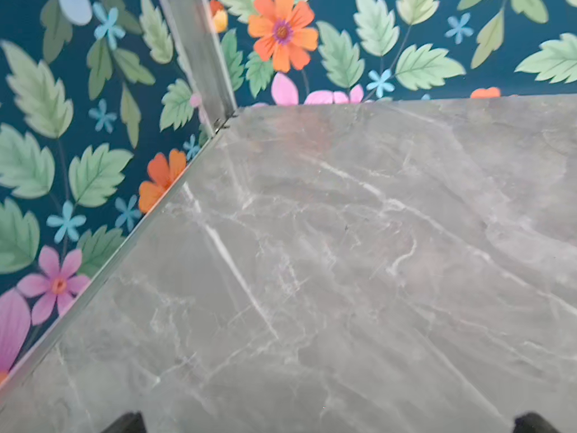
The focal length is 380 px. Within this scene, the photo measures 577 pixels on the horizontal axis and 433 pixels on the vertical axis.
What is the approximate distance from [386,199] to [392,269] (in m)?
0.073

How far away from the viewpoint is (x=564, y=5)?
35.5 cm

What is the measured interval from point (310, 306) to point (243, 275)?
5.8 cm

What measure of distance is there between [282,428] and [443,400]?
80 mm

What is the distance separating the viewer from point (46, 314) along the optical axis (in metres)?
0.346

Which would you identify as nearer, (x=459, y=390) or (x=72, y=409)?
(x=459, y=390)

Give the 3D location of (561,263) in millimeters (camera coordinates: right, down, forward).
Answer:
(171, 28, 216)

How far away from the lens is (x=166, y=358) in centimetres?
23.2

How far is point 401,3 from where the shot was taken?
0.405 meters

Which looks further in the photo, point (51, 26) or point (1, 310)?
point (51, 26)

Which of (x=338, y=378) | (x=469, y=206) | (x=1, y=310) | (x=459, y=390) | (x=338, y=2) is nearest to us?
(x=459, y=390)

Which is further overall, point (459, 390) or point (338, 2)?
point (338, 2)

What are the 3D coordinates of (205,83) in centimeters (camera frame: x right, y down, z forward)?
(-10.6, -16.5, 51.7)

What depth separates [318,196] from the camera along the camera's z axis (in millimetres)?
322

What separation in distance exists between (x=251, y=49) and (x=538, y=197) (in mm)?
378

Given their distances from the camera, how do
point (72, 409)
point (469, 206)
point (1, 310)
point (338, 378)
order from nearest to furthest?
1. point (338, 378)
2. point (72, 409)
3. point (469, 206)
4. point (1, 310)

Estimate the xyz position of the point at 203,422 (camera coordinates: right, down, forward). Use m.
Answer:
(-0.042, 0.098, 0.197)

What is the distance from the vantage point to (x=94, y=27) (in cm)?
38.4

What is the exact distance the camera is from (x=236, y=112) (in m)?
0.538

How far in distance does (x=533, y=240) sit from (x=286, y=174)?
8.43 inches

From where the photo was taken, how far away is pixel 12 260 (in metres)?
0.321

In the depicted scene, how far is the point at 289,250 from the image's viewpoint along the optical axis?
28.0cm

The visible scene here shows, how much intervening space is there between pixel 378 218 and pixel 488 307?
4.08 inches
